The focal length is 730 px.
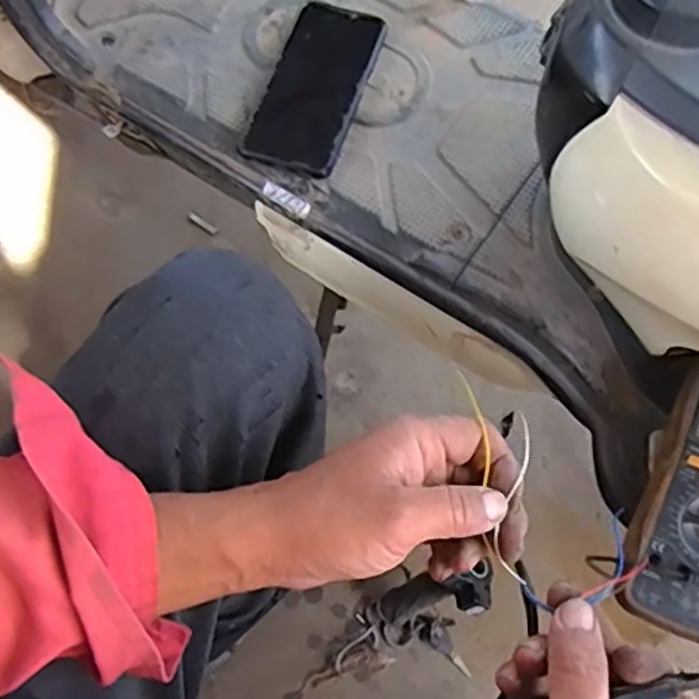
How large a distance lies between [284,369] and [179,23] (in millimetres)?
396

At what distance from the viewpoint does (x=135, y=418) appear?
1.224 feet

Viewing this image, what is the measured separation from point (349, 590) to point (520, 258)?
44.0cm

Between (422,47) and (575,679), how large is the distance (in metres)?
0.505

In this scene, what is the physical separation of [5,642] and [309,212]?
374 millimetres

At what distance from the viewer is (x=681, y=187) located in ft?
1.246

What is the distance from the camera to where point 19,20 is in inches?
24.66

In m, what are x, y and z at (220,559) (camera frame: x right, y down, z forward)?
(-0.060, 0.098, 0.335)

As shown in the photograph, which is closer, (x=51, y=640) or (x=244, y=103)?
(x=51, y=640)

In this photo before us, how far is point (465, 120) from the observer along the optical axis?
598 mm

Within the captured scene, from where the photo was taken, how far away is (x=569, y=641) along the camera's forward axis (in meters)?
0.327

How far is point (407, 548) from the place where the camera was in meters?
0.330

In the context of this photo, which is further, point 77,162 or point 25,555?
point 77,162

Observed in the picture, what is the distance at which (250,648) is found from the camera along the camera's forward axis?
78.0 centimetres

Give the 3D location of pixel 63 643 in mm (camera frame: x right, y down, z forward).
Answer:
(-130, 134, 323)

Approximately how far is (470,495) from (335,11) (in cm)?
46.2

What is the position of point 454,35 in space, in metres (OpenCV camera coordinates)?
(0.087, -0.261, 0.628)

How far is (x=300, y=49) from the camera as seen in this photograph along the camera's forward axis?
0.615 metres

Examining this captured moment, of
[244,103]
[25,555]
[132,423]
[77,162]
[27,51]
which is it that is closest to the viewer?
[25,555]

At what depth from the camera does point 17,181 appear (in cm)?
108.0

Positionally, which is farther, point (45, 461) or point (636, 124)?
point (636, 124)

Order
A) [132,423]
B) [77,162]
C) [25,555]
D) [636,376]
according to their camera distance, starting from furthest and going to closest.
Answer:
[77,162] > [636,376] > [132,423] > [25,555]

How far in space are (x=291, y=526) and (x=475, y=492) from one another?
0.092 meters
